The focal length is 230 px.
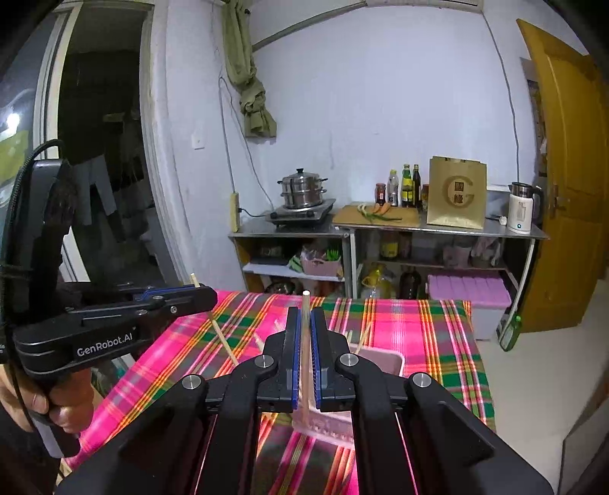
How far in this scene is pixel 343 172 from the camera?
4.763 ft

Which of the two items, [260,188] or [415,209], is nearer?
[415,209]

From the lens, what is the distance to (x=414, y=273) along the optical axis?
4.706 ft

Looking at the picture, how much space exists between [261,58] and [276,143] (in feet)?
2.331

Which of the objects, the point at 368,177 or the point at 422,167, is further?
the point at 368,177

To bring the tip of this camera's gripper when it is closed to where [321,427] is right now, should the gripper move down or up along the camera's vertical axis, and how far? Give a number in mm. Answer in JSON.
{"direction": "down", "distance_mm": 206}

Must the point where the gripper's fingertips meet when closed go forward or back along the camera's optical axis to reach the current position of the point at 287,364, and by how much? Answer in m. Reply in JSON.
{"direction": "back", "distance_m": 0.052}

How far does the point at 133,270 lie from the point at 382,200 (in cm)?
312.3

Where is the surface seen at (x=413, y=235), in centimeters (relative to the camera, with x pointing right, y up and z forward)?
(67.6, 12.5, 132.1)

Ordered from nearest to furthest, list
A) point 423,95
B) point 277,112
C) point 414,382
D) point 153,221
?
point 414,382 → point 423,95 → point 277,112 → point 153,221

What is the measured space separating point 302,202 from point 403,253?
0.706m

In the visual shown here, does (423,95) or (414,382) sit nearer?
(414,382)

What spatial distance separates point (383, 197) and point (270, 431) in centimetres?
138.7

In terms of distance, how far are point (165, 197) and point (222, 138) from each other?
49.8 cm

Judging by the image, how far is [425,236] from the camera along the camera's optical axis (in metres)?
1.293

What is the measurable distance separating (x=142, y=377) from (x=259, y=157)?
1.582 metres

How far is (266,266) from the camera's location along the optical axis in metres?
1.485

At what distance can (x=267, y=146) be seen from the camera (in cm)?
156.6

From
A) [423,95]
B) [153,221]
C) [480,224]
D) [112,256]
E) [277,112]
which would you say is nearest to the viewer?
[480,224]

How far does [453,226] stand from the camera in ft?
3.061

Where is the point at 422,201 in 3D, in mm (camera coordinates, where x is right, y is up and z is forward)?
(719, 324, 1260)

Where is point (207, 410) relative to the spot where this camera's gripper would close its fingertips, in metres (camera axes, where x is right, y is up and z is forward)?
(-0.032, -0.014, -0.070)

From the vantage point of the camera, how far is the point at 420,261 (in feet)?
4.377

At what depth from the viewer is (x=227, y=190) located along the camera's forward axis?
131.8 centimetres

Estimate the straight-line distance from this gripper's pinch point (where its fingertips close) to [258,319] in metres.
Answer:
0.488

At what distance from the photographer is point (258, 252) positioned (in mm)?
1527

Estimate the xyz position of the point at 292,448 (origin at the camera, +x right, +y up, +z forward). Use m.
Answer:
(-0.016, -0.296, 0.268)
